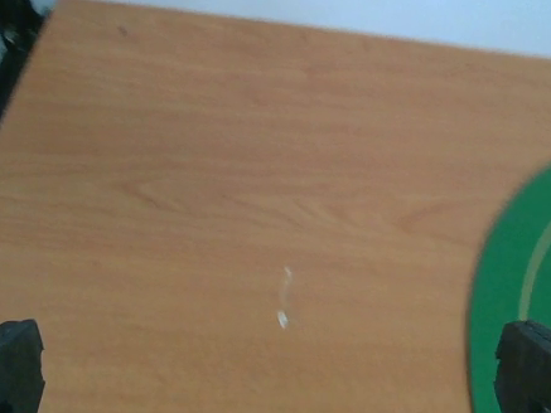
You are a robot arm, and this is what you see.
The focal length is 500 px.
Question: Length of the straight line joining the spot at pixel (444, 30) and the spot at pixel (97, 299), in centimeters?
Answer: about 38.3 centimeters

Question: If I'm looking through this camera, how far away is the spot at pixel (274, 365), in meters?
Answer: about 0.307 meters

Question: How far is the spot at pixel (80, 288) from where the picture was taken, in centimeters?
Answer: about 31.1 centimeters

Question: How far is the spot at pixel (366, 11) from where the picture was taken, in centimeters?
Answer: about 44.4 centimeters

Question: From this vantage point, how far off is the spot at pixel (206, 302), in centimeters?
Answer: about 31.9 centimeters

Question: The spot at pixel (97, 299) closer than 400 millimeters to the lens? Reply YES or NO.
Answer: YES

